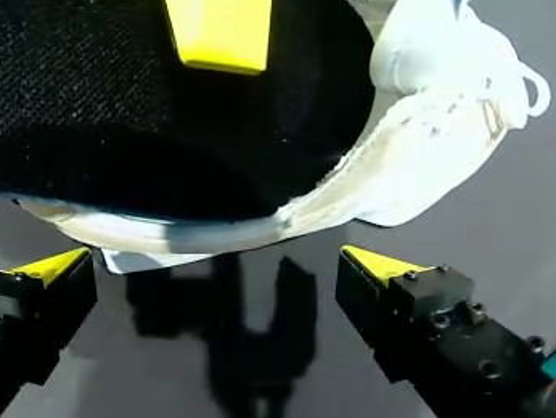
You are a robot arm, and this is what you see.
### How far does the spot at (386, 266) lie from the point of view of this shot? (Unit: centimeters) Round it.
It's about 11cm away.

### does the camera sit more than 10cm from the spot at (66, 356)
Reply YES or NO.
YES

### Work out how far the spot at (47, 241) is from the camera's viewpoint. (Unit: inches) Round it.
Its depth is about 6in.

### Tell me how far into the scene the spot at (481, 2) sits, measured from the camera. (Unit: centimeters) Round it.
25cm.

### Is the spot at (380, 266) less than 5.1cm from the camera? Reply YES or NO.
NO

